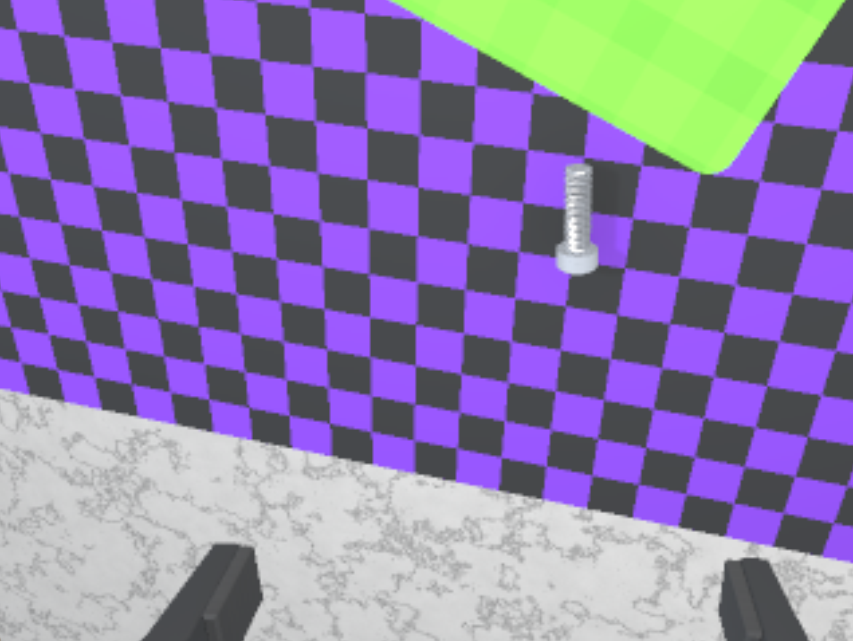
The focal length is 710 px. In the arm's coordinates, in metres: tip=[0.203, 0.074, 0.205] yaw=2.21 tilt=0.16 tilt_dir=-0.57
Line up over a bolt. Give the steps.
Bolt: at (578, 221)
Going straight down, the gripper lands at: (605, 170)
Offset right in the picture ≈ -0.009 m
Offset up in the picture ≈ -0.019 m
Picture right, in the arm's axes = (cos(yaw), sin(yaw)) = (cos(2.21), sin(2.21)) = (-0.597, 0.803)
Picture up, in the arm's axes = (-sin(yaw), cos(yaw)) = (-0.803, -0.597)
Move = offset right * picture right + offset up * picture up = -0.009 * (-0.597, 0.803) + (-0.019) * (-0.803, -0.597) = (0.021, 0.004) m
Target = tip + move = (0.203, 0.074) + (0.021, 0.004) = (0.224, 0.078) m
Distance to move = sqrt(0.021^2 + 0.004^2) = 0.021 m
Lined up before moving (within 0.02 m)? 0.021 >= 0.02, so no
